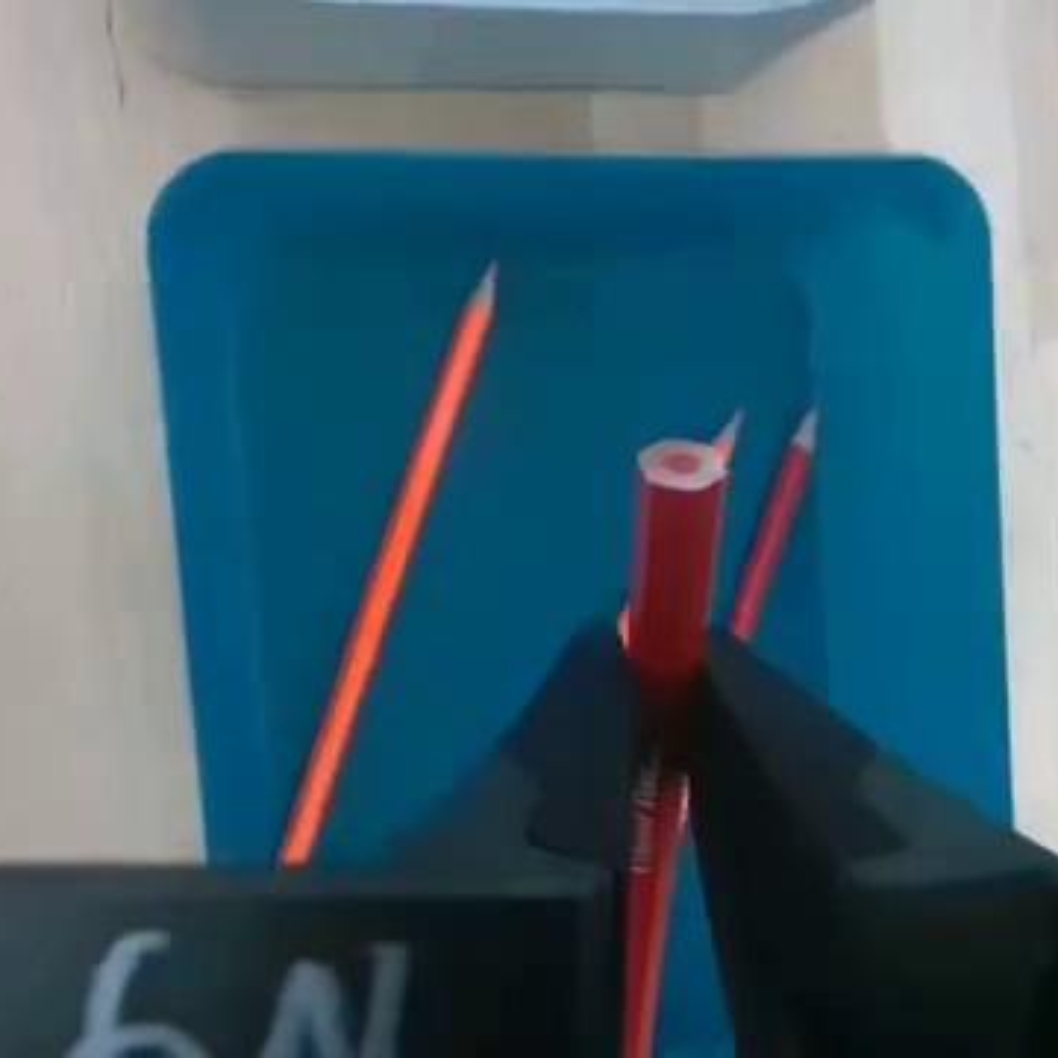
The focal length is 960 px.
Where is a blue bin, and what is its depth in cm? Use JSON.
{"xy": [727, 283], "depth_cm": 27.2}
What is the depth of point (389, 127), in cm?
25.2
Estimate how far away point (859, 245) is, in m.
0.250
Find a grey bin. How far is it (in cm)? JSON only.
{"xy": [659, 45], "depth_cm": 23.9}
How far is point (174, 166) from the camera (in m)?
0.239
